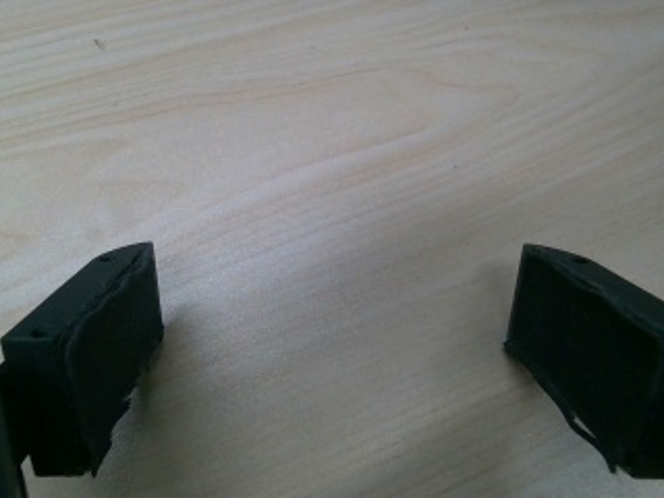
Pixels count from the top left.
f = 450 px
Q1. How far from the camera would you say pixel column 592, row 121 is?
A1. 13.8 cm.

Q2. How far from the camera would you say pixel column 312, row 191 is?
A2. 11.8 cm.

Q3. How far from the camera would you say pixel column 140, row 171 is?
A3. 11.6 cm.

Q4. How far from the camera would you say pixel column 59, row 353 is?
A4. 5.7 cm.

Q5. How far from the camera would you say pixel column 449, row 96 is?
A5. 13.9 cm.

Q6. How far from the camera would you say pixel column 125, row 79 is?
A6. 13.2 cm.

